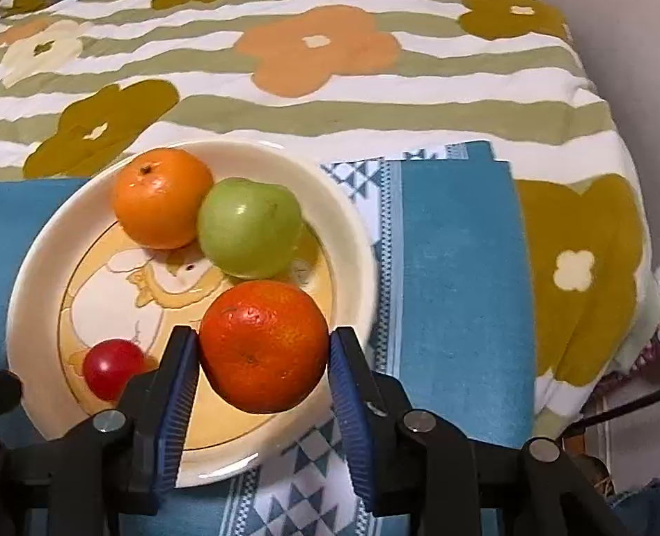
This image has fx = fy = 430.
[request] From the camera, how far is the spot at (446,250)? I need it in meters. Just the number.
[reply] 0.229
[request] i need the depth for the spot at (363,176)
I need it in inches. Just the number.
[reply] 10.4
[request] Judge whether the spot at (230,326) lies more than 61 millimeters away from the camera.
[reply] Yes
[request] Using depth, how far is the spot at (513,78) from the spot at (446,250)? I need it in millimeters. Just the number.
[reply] 482
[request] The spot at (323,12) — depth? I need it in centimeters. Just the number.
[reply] 71.5
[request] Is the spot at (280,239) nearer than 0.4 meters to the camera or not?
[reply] Yes
